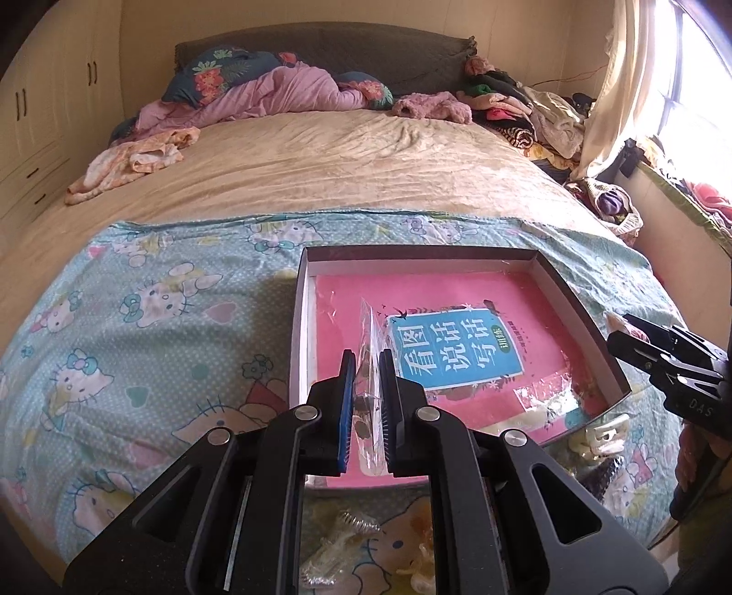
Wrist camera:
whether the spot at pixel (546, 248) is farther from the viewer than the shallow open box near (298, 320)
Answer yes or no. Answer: Yes
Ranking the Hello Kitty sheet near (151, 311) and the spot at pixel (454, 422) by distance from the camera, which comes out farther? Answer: Hello Kitty sheet near (151, 311)
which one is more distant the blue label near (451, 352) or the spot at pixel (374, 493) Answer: blue label near (451, 352)
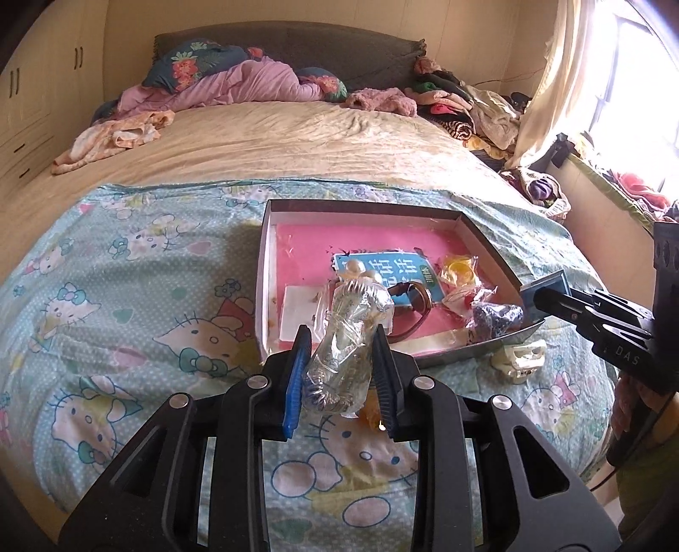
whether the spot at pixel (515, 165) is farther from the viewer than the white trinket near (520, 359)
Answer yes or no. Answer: Yes
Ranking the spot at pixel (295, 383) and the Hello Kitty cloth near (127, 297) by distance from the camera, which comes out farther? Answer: Hello Kitty cloth near (127, 297)
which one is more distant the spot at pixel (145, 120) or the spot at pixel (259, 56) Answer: spot at pixel (259, 56)
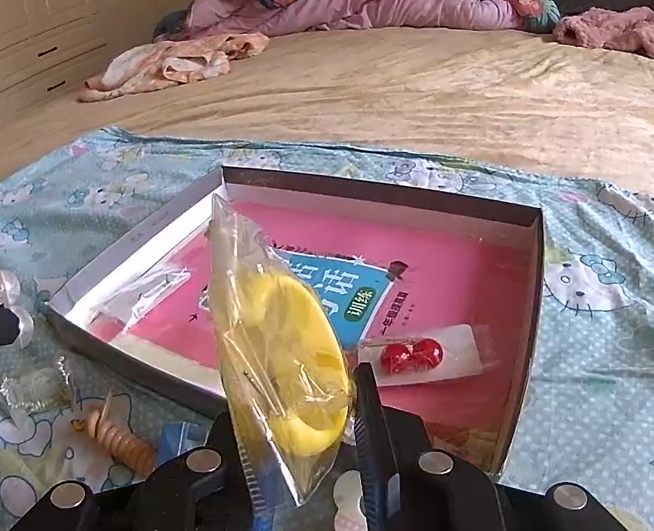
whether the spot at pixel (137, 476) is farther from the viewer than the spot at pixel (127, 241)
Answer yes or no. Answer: No
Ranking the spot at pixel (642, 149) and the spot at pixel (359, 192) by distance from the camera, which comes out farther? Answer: spot at pixel (642, 149)
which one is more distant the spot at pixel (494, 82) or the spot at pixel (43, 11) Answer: spot at pixel (43, 11)
